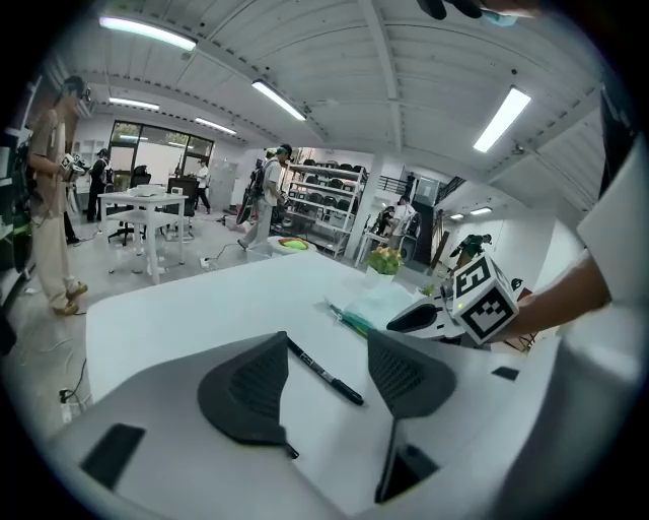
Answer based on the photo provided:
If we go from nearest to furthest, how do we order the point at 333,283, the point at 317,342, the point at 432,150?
the point at 317,342, the point at 333,283, the point at 432,150

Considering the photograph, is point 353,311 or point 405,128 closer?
point 353,311

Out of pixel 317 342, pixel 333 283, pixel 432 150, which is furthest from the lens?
pixel 432 150

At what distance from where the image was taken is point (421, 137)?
2141 mm

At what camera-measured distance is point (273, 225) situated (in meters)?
3.665

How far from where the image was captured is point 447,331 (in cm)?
15.4

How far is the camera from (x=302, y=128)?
3.144 metres

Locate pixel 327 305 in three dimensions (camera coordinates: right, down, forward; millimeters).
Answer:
(6, 106, 339)

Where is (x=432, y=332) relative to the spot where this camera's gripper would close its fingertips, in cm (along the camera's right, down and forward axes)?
(14.2, 4.9, 6.4)

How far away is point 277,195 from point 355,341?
2043 mm

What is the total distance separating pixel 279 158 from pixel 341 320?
2.222 m

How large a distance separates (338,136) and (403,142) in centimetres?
158.9

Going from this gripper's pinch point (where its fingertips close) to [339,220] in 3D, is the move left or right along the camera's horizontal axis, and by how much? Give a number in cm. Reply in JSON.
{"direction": "right", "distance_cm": 31.4}

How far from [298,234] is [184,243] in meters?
2.267

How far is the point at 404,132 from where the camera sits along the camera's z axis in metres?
2.215

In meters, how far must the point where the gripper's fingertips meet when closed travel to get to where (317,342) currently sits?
0.147

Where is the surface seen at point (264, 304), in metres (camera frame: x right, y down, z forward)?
(-0.116, 0.088, 0.278)

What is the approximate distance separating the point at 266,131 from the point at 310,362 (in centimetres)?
540.3

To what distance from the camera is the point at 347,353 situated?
0.727 feet

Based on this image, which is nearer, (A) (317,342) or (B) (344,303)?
(A) (317,342)

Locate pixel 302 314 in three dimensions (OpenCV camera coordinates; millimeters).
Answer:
(-42, 108, 286)

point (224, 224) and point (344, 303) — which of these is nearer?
point (344, 303)

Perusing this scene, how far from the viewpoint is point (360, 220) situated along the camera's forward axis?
3.457 metres

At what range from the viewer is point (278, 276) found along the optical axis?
0.396 m

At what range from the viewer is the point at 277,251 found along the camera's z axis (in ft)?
6.923

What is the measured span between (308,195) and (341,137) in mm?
1731

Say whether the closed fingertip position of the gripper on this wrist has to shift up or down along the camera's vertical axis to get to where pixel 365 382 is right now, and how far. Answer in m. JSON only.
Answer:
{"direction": "down", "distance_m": 0.120}
